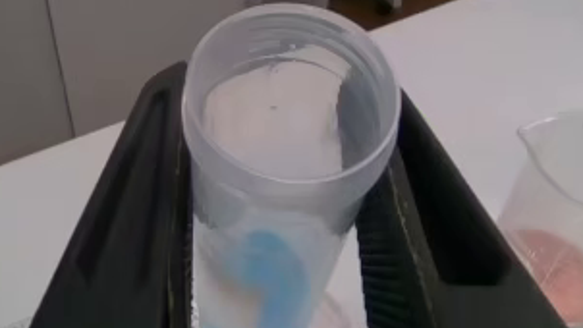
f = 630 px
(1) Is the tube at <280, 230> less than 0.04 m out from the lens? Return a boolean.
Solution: False
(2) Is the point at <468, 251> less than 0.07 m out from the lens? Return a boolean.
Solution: False
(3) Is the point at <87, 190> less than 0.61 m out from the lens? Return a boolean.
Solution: True
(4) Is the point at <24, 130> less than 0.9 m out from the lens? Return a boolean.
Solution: False
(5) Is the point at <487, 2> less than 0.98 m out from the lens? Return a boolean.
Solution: True
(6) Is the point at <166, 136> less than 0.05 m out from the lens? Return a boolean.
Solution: False
